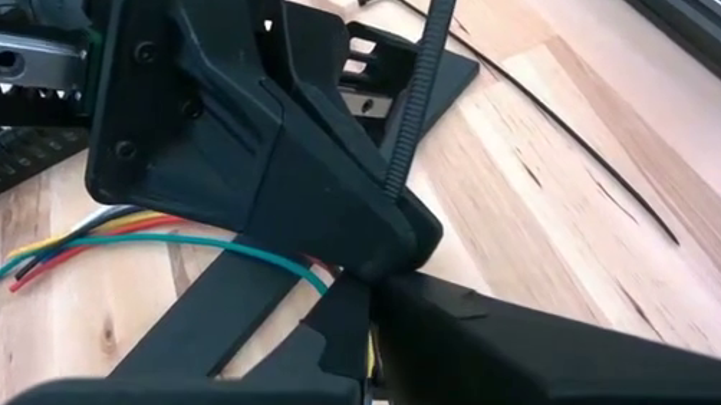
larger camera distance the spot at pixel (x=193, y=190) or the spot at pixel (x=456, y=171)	the spot at pixel (x=456, y=171)
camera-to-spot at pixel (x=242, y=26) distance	11 centimeters
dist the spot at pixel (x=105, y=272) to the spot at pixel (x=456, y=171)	25 centimeters
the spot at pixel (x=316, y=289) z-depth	28 centimeters
